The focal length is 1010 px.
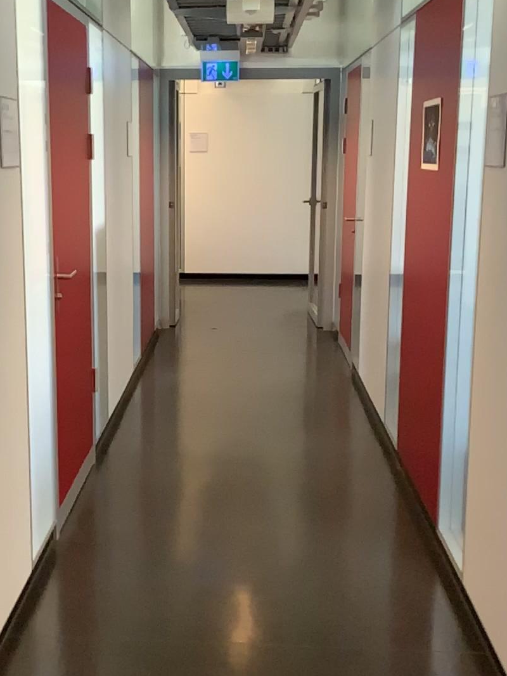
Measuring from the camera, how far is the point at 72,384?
170 inches

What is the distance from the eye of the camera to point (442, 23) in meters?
4.02

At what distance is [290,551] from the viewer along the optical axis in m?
3.99

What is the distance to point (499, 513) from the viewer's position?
299 cm

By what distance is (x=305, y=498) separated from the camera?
4.58 metres

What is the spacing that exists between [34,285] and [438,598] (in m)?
1.79

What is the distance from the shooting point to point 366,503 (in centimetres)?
455

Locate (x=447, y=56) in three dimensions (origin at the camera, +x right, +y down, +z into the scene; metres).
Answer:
(0.76, -1.10, 3.99)

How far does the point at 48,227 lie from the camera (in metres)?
3.85

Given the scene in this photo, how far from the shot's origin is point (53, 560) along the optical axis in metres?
3.78

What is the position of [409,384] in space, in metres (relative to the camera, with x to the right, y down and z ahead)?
(0.68, 0.20, 4.48)

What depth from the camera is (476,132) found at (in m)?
3.30

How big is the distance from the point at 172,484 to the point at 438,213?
173 centimetres

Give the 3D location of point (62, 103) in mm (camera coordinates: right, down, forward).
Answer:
(-772, -948, 4023)
